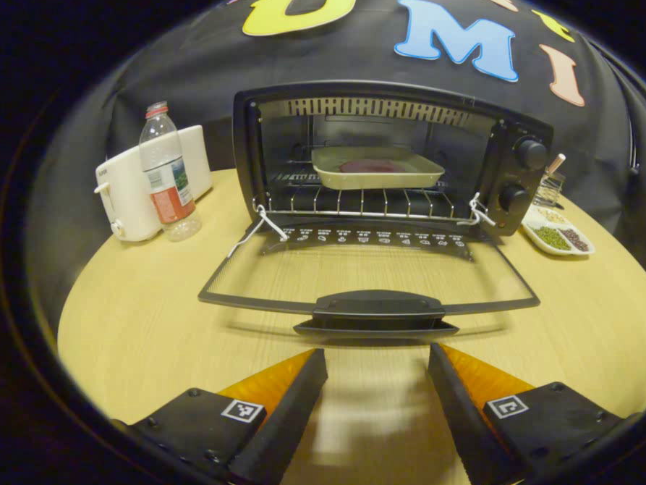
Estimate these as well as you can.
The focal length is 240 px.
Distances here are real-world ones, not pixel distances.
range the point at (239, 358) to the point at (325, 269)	13.0 cm
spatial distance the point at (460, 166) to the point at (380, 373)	29.3 cm
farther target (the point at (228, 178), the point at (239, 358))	The point at (228, 178)
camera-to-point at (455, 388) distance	7.3 cm
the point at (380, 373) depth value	13.8 cm
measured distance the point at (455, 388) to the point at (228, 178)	59.6 cm
